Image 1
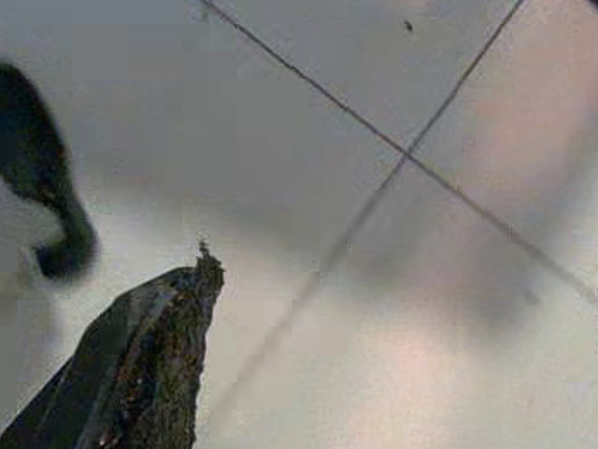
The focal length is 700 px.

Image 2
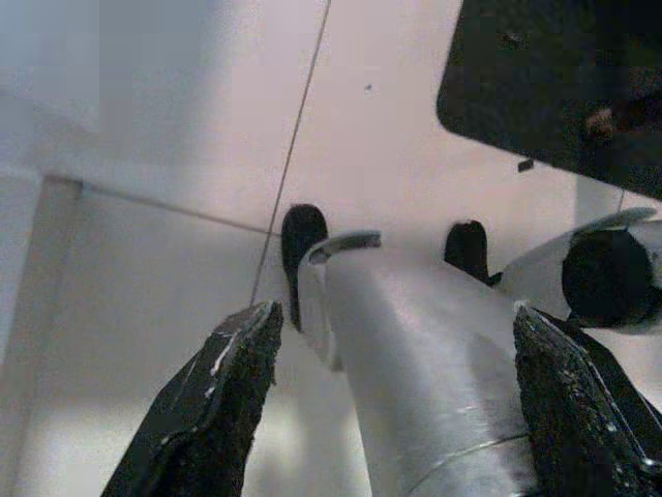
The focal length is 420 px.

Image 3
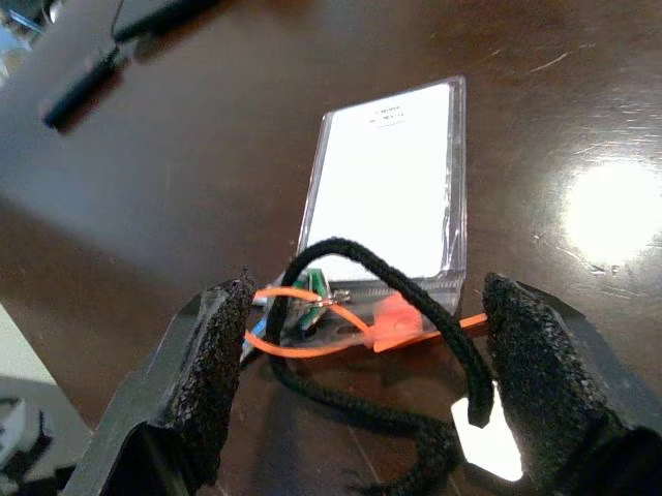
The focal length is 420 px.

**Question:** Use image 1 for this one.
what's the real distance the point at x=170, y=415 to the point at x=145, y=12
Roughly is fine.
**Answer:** 56 cm.

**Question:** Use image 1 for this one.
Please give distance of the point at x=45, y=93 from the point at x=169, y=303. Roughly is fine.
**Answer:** 55 cm.

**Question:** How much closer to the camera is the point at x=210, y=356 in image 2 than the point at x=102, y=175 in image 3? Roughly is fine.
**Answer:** 24 cm.

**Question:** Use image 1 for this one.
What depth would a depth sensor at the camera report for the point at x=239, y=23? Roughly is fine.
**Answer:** 62 cm.

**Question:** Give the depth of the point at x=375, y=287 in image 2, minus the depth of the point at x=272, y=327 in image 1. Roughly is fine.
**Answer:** -49 cm.

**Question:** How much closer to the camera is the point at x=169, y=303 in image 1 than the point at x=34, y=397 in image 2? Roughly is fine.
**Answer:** 47 cm.

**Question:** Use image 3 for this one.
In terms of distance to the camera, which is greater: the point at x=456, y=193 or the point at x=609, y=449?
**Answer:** The point at x=456, y=193.

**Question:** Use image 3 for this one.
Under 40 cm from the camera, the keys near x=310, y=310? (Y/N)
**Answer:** Y.

